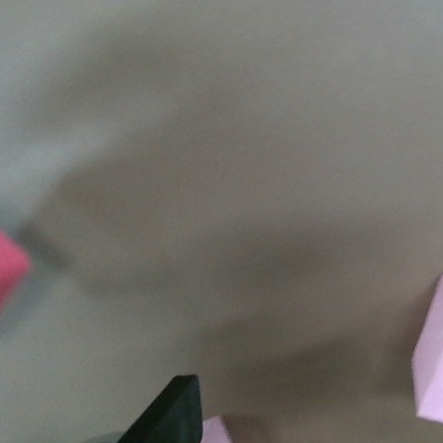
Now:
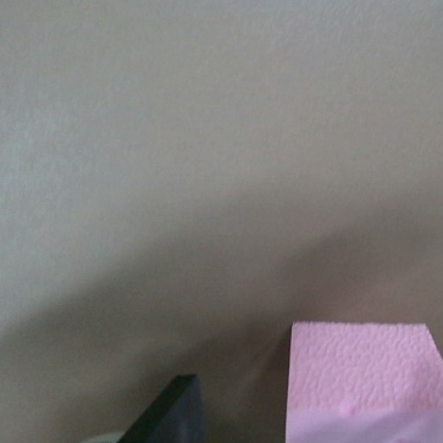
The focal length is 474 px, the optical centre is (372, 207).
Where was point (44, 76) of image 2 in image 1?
[345, 71]
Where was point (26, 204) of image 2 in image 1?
[307, 147]
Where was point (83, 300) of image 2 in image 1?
[320, 218]
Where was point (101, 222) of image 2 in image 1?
[348, 170]
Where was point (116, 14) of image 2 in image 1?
[399, 43]
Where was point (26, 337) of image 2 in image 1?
[277, 233]
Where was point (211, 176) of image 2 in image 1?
[426, 156]
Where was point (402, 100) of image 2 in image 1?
out of view
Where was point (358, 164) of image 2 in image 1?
out of view
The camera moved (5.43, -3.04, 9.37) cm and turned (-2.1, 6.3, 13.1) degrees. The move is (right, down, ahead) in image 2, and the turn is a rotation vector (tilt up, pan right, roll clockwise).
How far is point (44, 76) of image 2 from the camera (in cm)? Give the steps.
Match in image 1: (345, 71)
Lens distortion: too large to triangulate
Estimated depth ≈ 16.7 cm
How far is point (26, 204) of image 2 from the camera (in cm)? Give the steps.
Match in image 1: (307, 147)
Lens distortion: too large to triangulate
Estimated depth ≈ 17.7 cm
